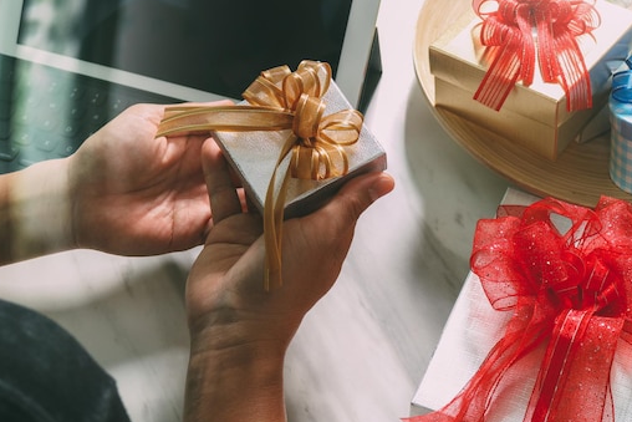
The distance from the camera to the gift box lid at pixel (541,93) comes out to 694mm.
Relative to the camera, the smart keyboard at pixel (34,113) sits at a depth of 730mm.
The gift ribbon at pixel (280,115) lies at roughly 661mm from the camera.
